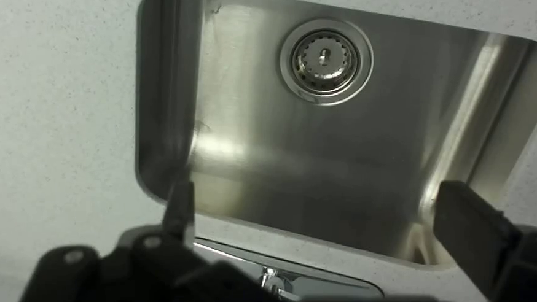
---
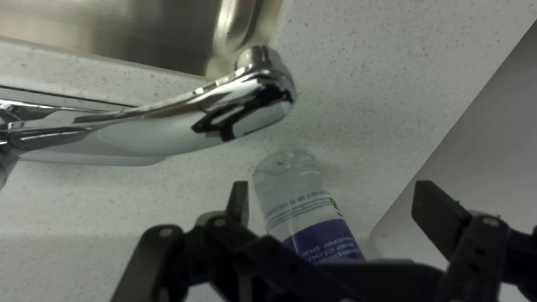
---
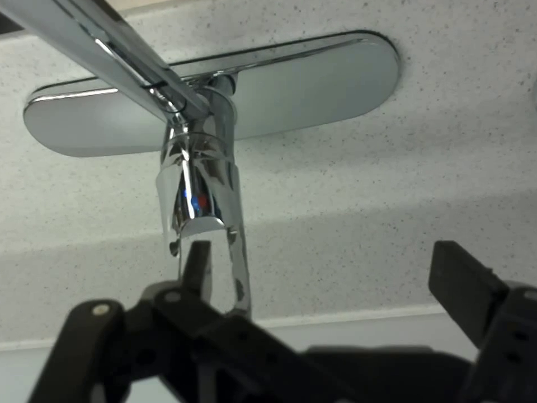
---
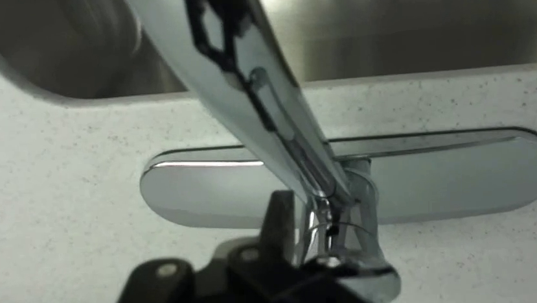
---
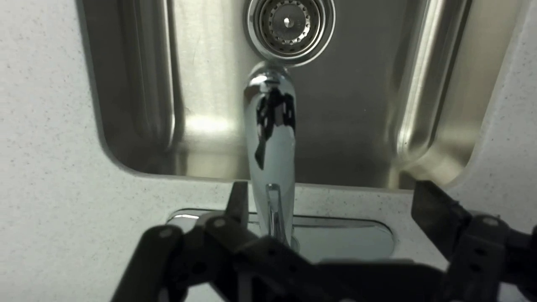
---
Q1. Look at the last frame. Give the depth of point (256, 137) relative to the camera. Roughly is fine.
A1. The camera is 15 cm from point (256, 137).

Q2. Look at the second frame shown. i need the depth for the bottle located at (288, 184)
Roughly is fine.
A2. I'd say 32 cm.

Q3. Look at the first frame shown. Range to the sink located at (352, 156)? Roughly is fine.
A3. That's 64 cm.

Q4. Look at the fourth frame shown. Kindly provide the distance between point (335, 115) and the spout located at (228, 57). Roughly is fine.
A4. That's roughly 17 cm.

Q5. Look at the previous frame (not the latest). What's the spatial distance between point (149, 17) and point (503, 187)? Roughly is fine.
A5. I'd say 25 cm.

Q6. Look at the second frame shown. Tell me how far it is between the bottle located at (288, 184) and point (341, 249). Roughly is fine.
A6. 9 cm

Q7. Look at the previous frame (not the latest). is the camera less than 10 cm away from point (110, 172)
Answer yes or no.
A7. no

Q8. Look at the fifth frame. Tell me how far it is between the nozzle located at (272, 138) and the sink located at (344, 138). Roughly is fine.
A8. Estimated: 32 cm.

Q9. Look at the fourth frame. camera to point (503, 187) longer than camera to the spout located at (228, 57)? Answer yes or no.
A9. yes

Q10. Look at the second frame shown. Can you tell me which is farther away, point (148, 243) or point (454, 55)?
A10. Point (454, 55) is further away.

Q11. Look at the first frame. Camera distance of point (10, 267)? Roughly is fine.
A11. Roughly 65 cm.

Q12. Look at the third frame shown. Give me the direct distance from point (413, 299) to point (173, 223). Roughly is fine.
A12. That's roughly 21 cm.

